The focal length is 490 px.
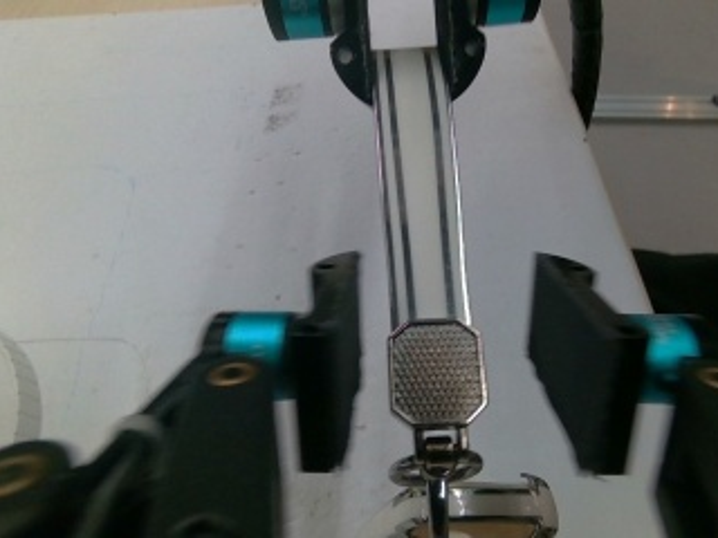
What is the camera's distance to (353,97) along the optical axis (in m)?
0.360

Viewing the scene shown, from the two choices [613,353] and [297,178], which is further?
[297,178]

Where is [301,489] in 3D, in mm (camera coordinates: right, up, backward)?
(-25, -99, -220)

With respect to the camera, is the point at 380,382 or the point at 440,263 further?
the point at 380,382

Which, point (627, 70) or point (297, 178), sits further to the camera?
point (627, 70)

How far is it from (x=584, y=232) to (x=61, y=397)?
11.64 inches

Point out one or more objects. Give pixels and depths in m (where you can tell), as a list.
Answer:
- knurled octagonal metal cap (436,373): 0.087 m
- small ring (429,465)
- bar (418,191): 0.114 m

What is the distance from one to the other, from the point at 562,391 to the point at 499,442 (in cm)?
15.1

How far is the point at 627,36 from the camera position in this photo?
4.113 feet

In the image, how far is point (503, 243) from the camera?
0.913ft

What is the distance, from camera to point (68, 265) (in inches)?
11.96

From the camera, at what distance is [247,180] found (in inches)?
12.84

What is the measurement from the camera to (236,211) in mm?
312

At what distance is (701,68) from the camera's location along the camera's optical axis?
3.783ft

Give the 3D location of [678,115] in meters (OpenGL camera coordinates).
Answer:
(0.750, 0.362, -1.079)

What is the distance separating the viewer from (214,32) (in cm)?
42.3

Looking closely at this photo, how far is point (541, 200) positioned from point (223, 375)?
0.867ft

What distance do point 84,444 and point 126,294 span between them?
82 mm
